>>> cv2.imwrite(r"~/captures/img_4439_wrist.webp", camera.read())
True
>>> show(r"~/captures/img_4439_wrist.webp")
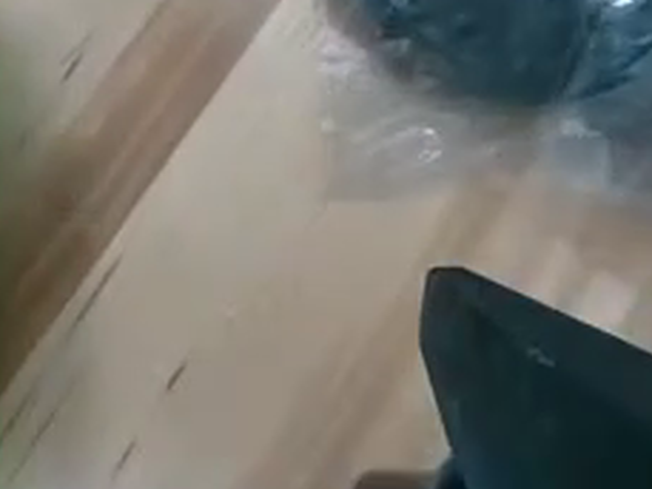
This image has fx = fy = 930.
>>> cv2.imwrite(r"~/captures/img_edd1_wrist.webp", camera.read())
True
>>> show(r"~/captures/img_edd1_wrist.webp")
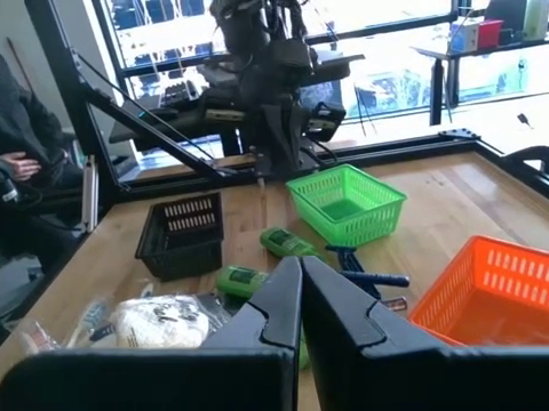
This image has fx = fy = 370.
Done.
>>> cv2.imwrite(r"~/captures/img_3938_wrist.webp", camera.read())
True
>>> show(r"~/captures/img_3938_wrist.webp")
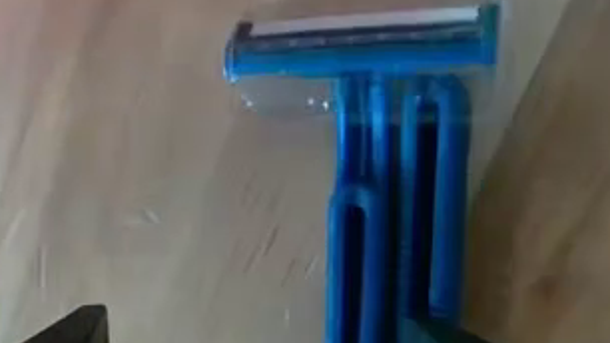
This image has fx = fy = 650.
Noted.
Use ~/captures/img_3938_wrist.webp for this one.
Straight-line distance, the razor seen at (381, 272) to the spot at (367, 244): five millimetres.
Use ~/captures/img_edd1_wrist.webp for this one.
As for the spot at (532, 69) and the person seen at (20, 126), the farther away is the spot at (532, 69).
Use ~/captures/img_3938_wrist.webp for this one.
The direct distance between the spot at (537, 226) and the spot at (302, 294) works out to forty-one millimetres.
